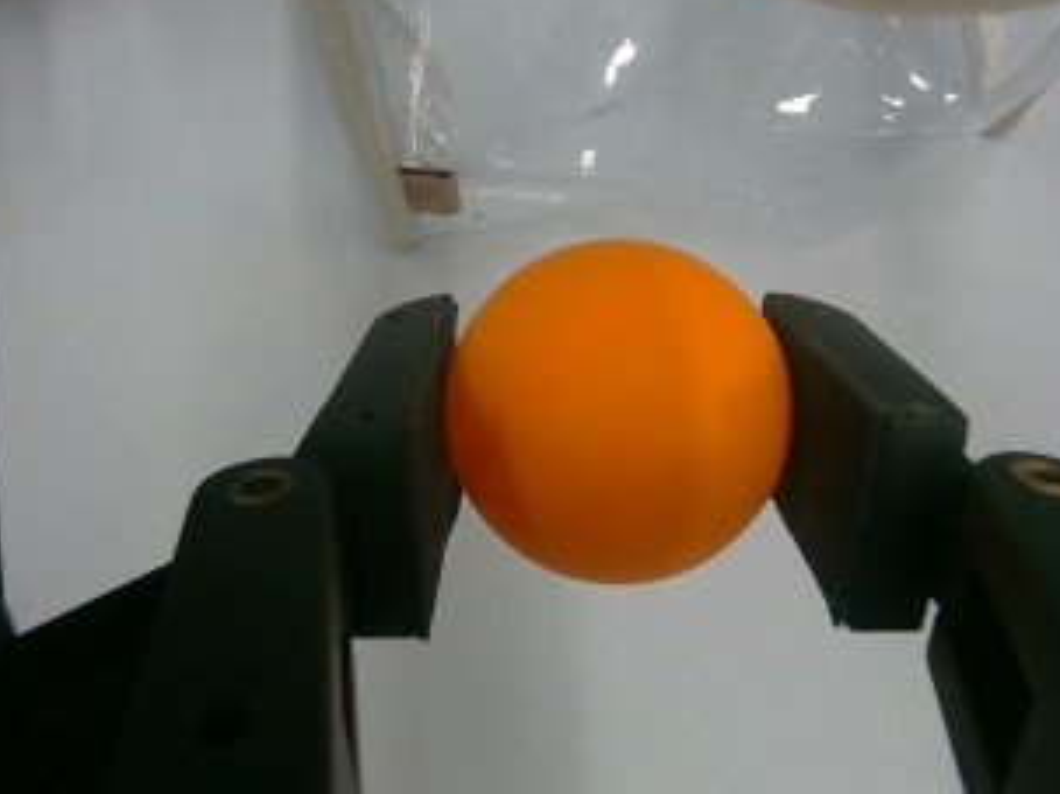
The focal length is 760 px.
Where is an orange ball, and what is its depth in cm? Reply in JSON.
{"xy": [620, 403], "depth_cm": 8.6}
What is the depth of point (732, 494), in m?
0.088
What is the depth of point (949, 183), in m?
0.285
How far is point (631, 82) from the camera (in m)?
0.292
